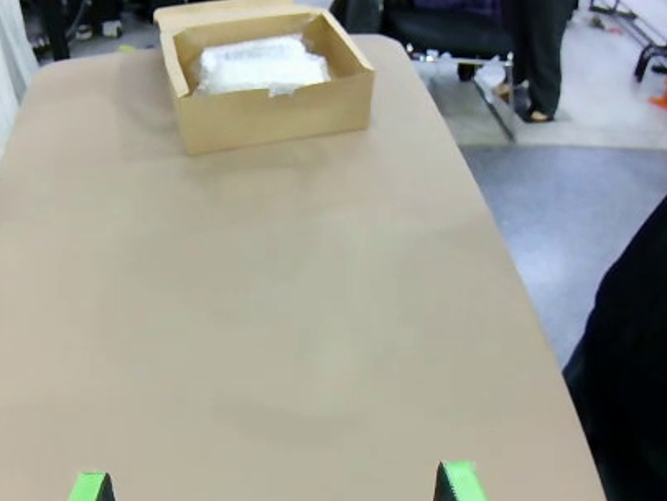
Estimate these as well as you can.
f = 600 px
Could you tell me how far apart the box @ column 274, row 121 and point column 565, row 284 really are? 1.42 meters
Of point column 605, row 157 and the box @ column 274, row 121, which lies nearer to the camera? the box @ column 274, row 121
What's the straight distance from point column 664, row 127 over to point column 610, row 216? 0.91 meters
Find the distance between point column 664, row 127 and the camera. 2.61 meters
Which sits in front relative to the camera, point column 50, row 98 or point column 565, row 284? point column 50, row 98
Need depth of point column 346, row 353 from the camera. 0.54 meters
Need to know the nearer one: point column 541, row 122 or point column 610, row 216. point column 610, row 216
How far apart are point column 346, row 353 and point column 605, row 157 in real space, point to point? 2.21 meters
